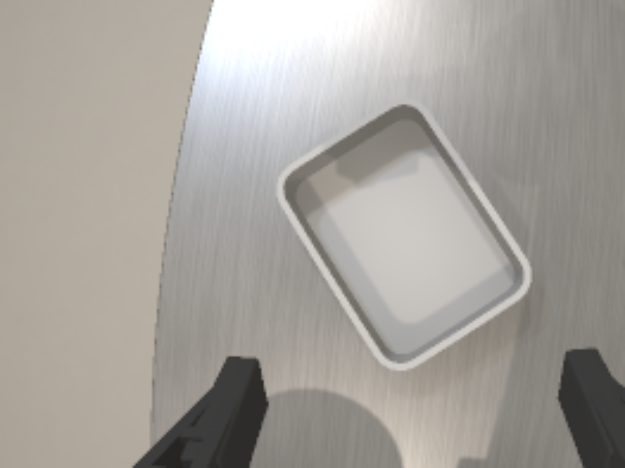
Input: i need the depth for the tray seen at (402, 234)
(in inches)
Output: 9.3 inches
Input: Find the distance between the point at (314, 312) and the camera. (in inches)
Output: 9.7 inches
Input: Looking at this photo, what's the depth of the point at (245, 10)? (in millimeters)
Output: 265 millimeters
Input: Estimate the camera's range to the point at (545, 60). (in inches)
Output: 9.1 inches
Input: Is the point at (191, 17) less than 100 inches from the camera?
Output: Yes
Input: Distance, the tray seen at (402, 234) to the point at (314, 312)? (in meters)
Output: 0.055 meters
